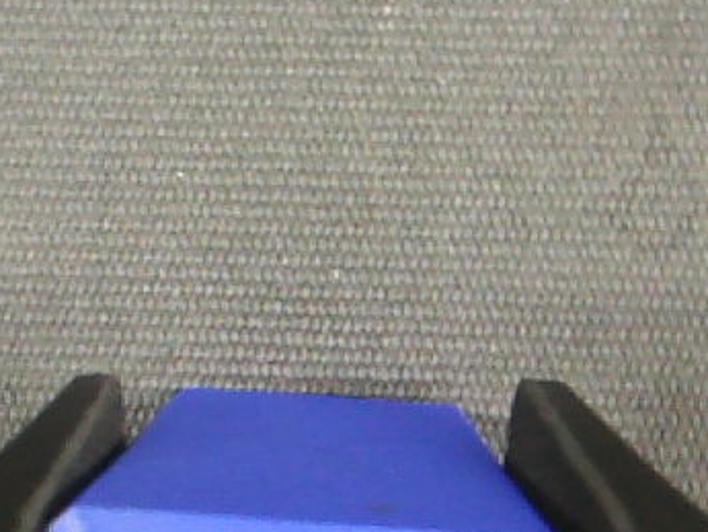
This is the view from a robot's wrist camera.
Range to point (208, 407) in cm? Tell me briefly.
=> Estimated at 13.5 cm.
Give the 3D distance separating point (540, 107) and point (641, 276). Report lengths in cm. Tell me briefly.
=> Somewhere around 3.1 cm.
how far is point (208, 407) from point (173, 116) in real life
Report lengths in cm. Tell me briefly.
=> roughly 5.2 cm
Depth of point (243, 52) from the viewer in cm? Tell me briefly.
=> That's 16.2 cm.
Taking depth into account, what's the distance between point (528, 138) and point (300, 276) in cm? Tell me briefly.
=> I'd say 4.2 cm.
